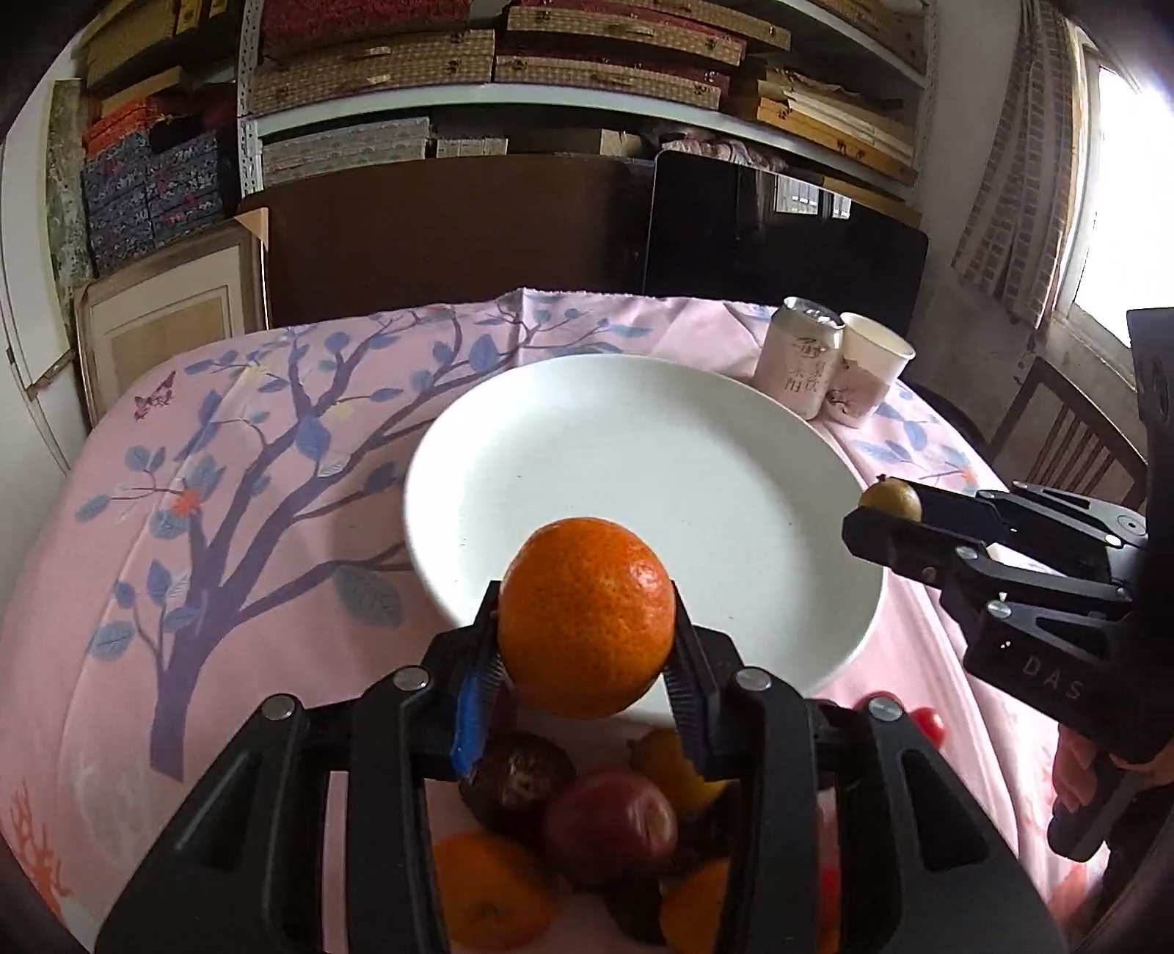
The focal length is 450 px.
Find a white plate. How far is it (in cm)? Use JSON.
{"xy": [682, 455], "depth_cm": 28.9}
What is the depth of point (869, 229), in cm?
92.8
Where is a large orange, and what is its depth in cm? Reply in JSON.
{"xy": [588, 604], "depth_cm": 9.0}
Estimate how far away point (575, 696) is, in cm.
8.9
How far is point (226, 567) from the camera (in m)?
0.19
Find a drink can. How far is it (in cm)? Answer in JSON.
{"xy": [805, 336], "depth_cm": 29.8}
